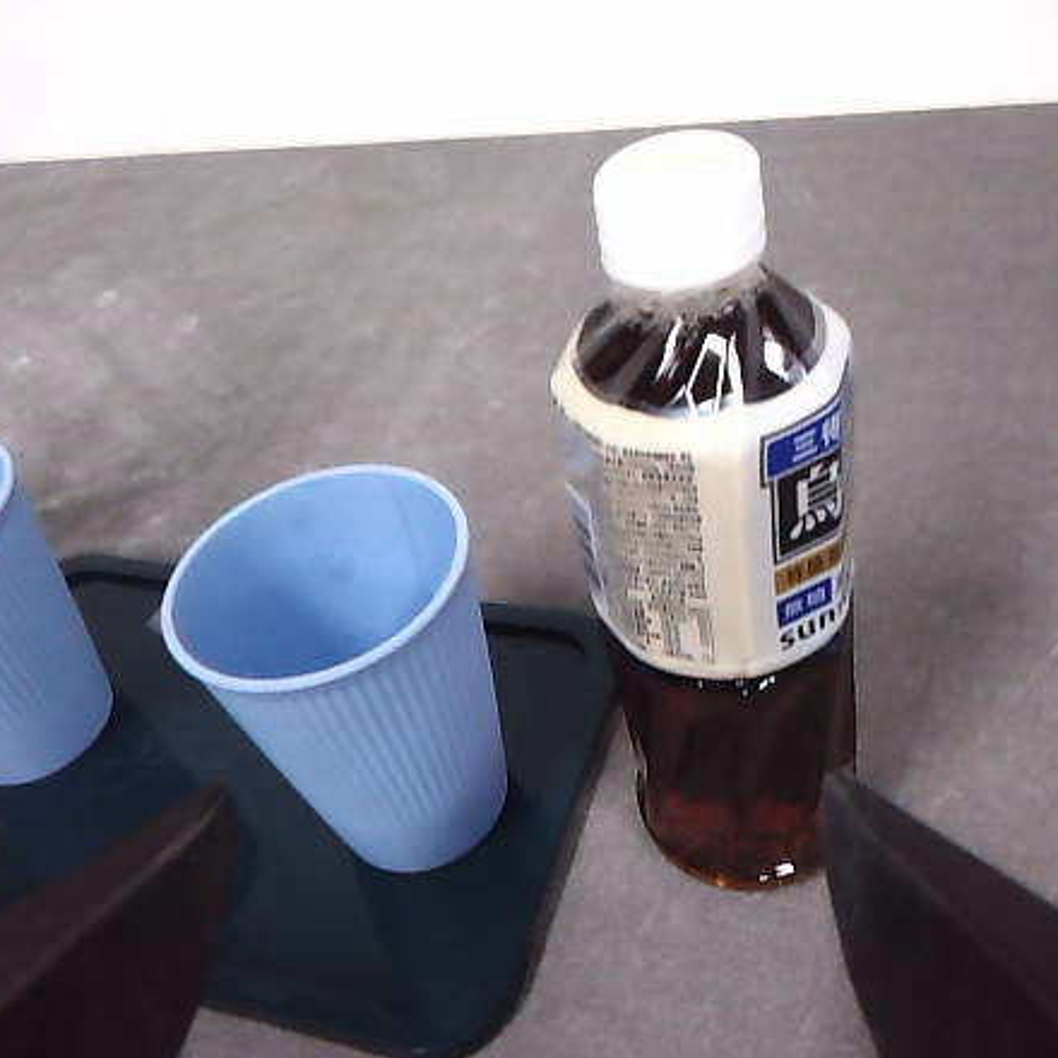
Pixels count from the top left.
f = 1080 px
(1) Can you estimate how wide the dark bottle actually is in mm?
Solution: Approximately 57 millimeters
